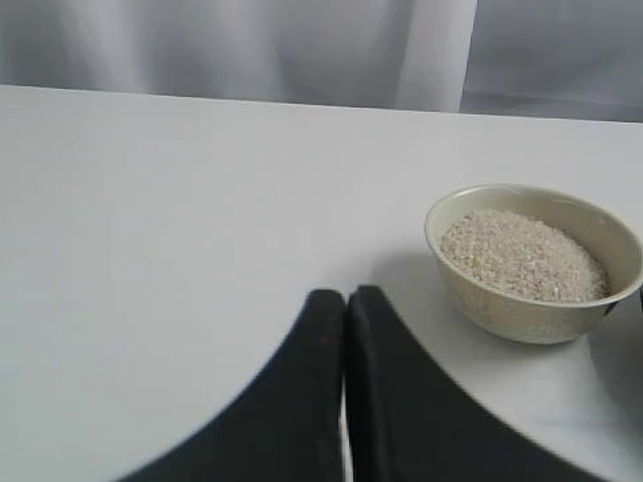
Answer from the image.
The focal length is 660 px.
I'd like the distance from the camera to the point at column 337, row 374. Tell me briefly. The range from the camera to the point at column 337, row 374 is 9.2 centimetres.
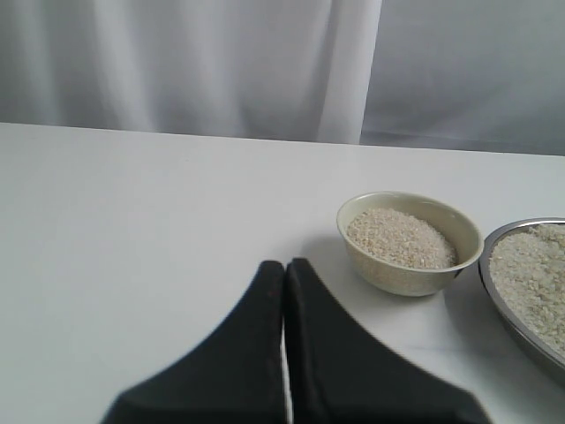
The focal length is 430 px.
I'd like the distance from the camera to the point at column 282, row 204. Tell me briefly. The range from the camera to the point at column 282, row 204 is 51.0 centimetres.
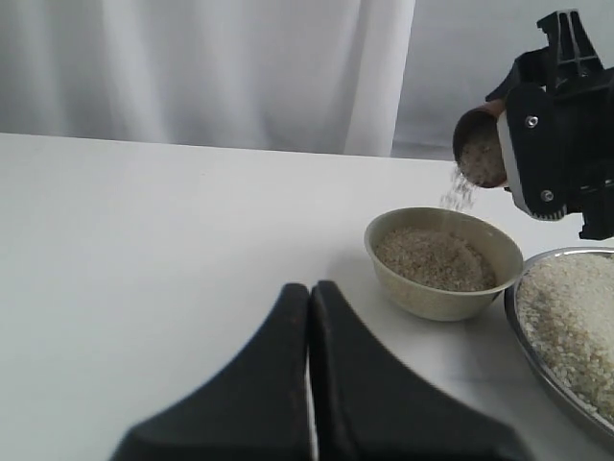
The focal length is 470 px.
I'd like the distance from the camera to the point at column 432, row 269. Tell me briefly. The range from the camera to the point at column 432, row 269 is 40.5 centimetres.
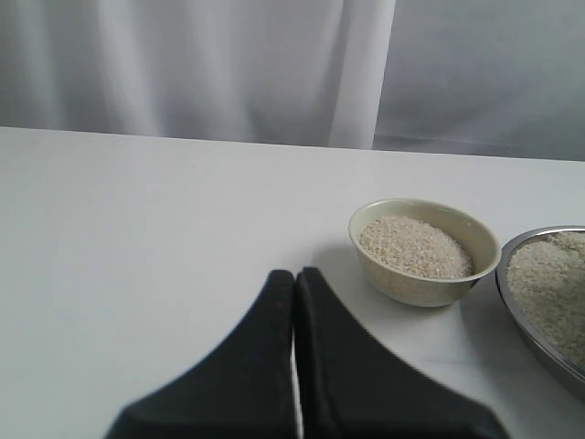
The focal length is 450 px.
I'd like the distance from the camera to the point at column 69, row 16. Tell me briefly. The range from the camera to the point at column 69, row 16 is 63.1 centimetres.
